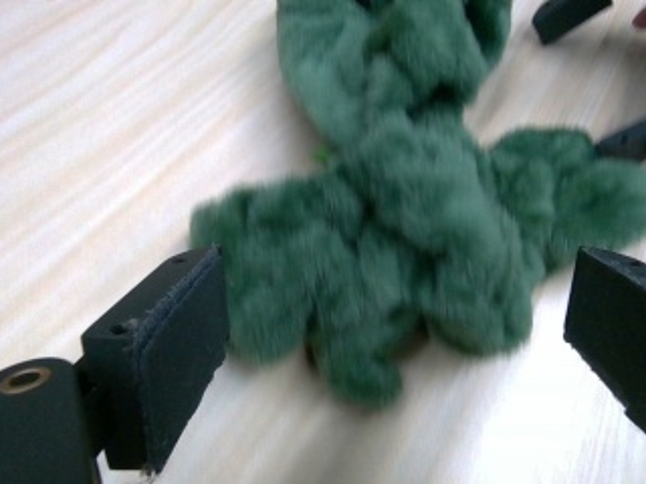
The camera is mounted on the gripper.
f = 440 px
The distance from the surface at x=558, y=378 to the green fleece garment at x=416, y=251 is 8 centimetres.
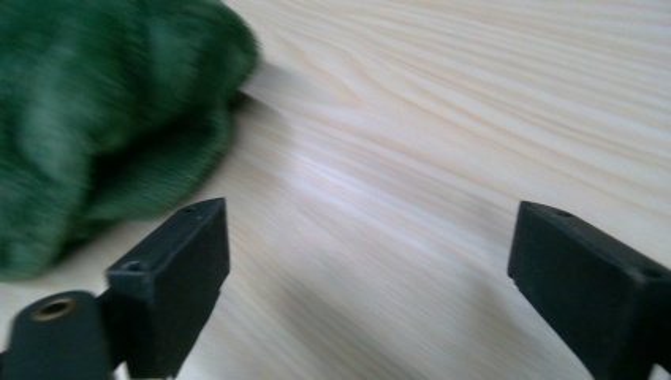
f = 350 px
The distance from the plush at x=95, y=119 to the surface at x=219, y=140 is 5 centimetres.
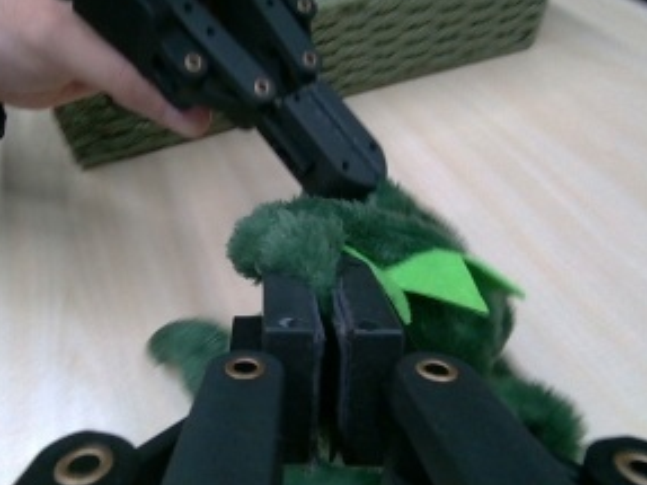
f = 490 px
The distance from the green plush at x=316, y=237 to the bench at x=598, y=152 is 32 centimetres.
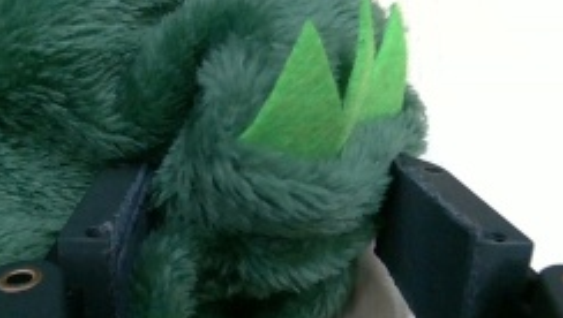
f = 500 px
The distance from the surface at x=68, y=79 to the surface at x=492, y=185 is 10 centimetres.
